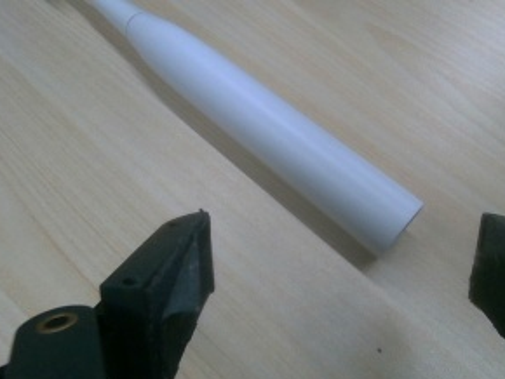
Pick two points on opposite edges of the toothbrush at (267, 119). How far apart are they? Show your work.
Real span ≈ 2.4 cm
Edge pixels: (246, 147), (283, 101)
Span in pixels = √((283 − 246)² + (147 − 101)²) = 59 px
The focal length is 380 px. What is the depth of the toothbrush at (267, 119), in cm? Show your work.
Depth = focal length × real span ÷ span in pixels = 380 × 2.4 ÷ 59 = 15.5 cm
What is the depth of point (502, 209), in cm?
16.6
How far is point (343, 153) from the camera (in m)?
0.146
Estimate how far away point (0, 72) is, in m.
0.170
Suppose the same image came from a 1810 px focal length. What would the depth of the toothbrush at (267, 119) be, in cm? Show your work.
Depth = focal length × real span ÷ span in pixels = 1810 × 2.4 ÷ 59 = 73.6 cm
